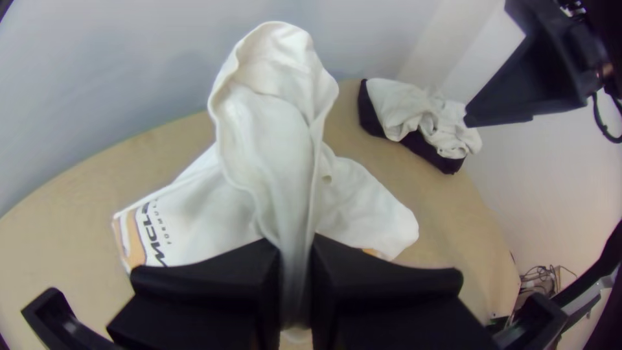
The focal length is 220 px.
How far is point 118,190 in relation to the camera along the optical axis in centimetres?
24.1

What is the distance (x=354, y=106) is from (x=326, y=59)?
14.9 centimetres

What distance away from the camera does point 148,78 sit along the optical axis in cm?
26.2

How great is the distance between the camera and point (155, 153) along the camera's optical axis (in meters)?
0.28

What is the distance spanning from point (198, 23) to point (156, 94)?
133 millimetres

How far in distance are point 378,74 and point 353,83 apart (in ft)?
0.94

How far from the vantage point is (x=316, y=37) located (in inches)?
16.02

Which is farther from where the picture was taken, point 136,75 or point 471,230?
point 471,230

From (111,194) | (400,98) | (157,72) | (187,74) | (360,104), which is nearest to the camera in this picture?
(111,194)

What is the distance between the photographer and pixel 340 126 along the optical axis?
40.4 cm

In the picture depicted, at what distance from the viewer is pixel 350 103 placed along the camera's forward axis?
17.67 inches

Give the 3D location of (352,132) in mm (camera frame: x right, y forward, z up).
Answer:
(106, 402, 87)

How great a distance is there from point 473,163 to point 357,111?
1040 millimetres

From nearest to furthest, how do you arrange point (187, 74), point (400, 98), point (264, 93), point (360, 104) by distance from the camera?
point (264, 93)
point (187, 74)
point (400, 98)
point (360, 104)

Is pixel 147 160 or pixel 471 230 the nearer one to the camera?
pixel 147 160

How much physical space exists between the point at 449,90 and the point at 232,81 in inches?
71.32

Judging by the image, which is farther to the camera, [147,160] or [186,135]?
[186,135]

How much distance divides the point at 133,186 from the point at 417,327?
0.33 meters

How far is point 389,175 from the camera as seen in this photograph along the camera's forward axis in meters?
0.37

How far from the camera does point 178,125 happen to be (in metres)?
0.32

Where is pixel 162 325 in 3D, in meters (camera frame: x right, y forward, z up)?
(-0.026, 0.031, -0.029)

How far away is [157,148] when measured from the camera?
0.949ft

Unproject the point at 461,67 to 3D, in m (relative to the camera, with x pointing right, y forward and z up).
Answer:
(1.209, 1.133, 0.815)
